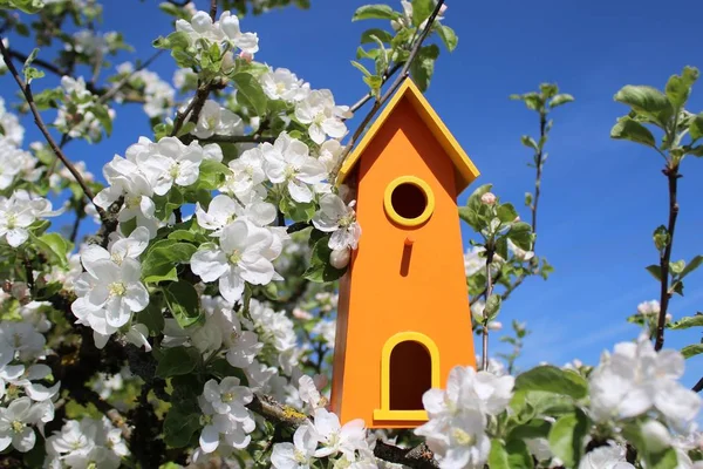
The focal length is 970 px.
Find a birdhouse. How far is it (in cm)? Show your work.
Pixel: (403, 269)
Endpoints: (389, 426), (417, 88)
Span in pixels = √((417 − 389)² + (426 − 88)²) = 339 px
Physical span ≈ 21.2 cm
Distance = focal length × physical span / span in pixels = 970 × 21.2 / 339 = 60.7 cm
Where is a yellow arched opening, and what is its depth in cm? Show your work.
Pixel: (387, 379)
Endpoints: (393, 420), (417, 332)
Span in pixels = √((417 − 393)² + (420 − 332)²) = 91 px
Physical span ≈ 5.4 cm
Distance = focal length × physical span / span in pixels = 970 × 5.4 / 91 = 57.6 cm
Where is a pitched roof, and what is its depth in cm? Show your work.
Pixel: (434, 127)
Endpoints: (374, 123), (479, 172)
Span in pixels = √((479 − 374)² + (172 − 123)²) = 116 px
Physical span ≈ 7.6 cm
Distance = focal length × physical span / span in pixels = 970 × 7.6 / 116 = 63.6 cm
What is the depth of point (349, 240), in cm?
58.9
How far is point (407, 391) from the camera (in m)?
0.660
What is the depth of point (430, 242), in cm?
60.8
